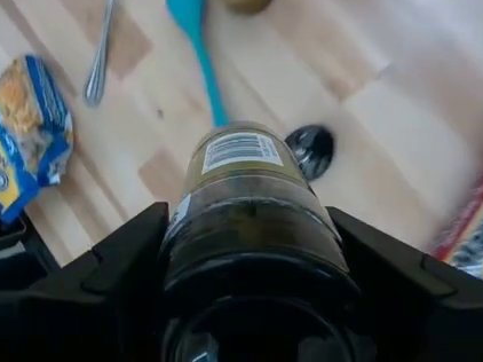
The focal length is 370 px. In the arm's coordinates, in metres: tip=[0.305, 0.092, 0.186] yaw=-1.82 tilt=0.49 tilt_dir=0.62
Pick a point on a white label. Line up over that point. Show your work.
White label: pixel (240, 151)
Where the gripper would land: (247, 221)
Error right in the image ≈ -0.002 m
Error up in the image ≈ 0.021 m
Image right, in the arm's axes = (cos(yaw), sin(yaw)) = (cos(-1.82), sin(-1.82)) = (-0.247, -0.969)
Image up, in the arm's axes = (-sin(yaw), cos(yaw)) = (0.969, -0.247)
Move = error right × image right + error up × image up = -0.002 × (-0.247, -0.969) + 0.021 × (0.969, -0.247) = (0.021, -0.003) m
Goal = tip + move = (0.305, 0.092) + (0.021, -0.003) = (0.326, 0.089) m
Length of the move = √(0.021² + (-0.003)²) = 0.021 m
Lined up to begin with (within 0.02 m)? 0.021 ≥ 0.02, so no
